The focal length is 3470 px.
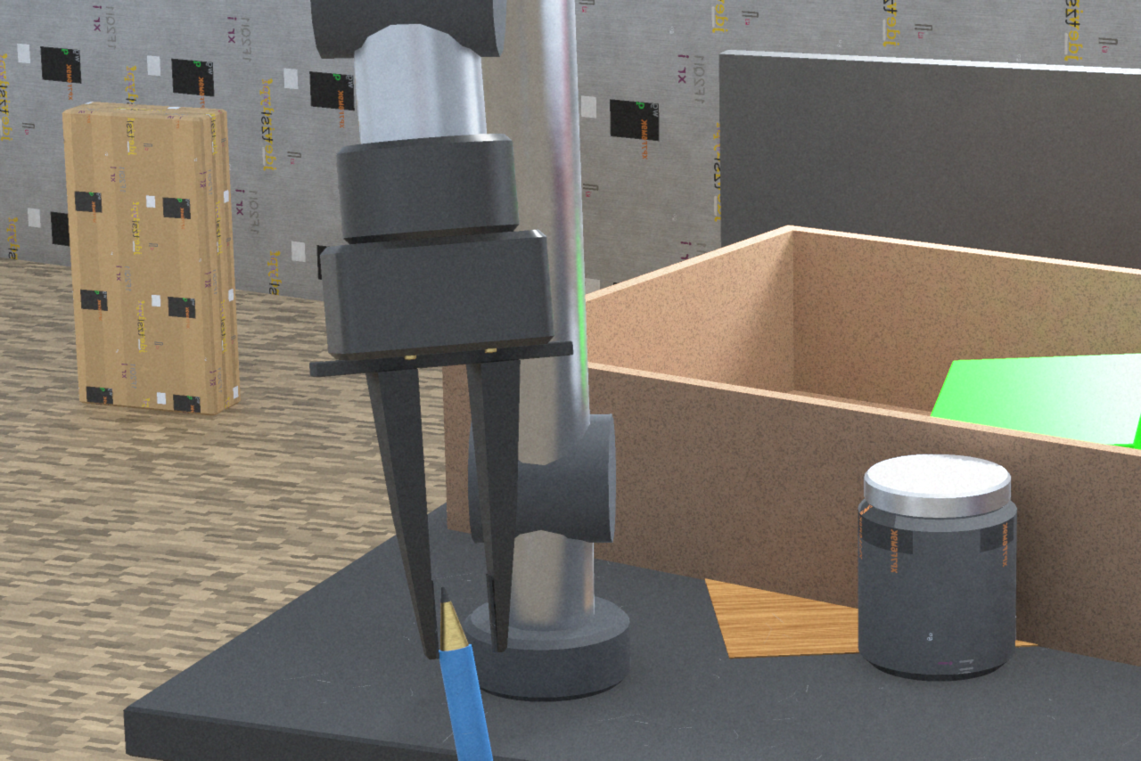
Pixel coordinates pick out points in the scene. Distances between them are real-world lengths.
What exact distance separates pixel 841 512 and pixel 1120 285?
39.3 cm

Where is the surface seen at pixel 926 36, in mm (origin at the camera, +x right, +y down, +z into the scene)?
(545, -526, 5318)

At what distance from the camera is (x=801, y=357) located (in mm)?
2470

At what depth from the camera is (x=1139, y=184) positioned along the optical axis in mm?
2556

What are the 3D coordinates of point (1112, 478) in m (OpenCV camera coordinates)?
(0.296, 0.054, 1.893)

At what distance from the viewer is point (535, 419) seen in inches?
72.50

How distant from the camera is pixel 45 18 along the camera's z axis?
6294mm

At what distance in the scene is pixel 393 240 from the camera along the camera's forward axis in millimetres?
1429

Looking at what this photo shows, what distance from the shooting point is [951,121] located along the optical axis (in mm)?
2602

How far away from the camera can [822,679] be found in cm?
190.0

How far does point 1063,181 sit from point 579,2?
123.16 inches

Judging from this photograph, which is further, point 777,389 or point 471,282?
point 777,389

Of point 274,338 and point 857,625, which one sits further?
point 274,338

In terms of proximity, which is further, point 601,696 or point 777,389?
point 777,389

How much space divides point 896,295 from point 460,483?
0.40 m

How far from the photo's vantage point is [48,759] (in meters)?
3.94

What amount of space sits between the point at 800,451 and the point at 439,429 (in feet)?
10.72
